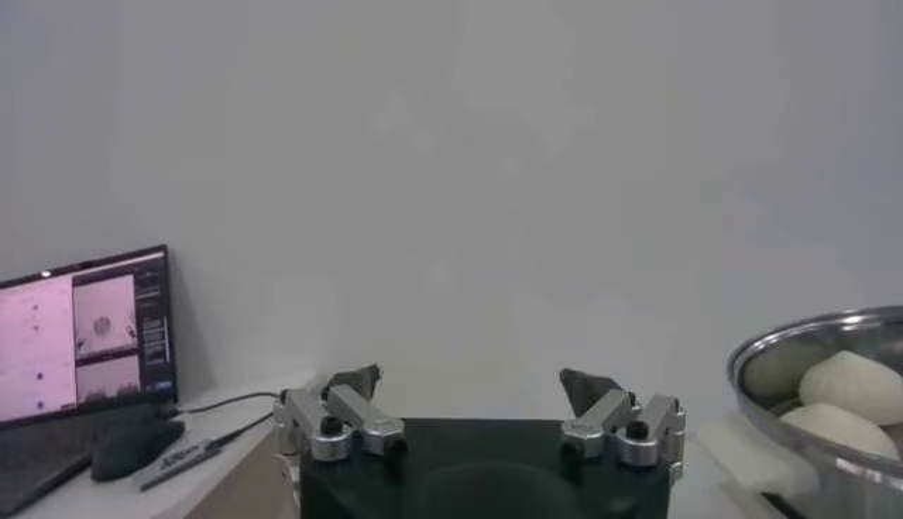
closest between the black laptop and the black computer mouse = black computer mouse
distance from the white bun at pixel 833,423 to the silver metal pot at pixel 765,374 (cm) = 11
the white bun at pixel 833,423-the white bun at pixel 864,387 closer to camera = white bun at pixel 833,423
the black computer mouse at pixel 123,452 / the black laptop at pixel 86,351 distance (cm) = 34
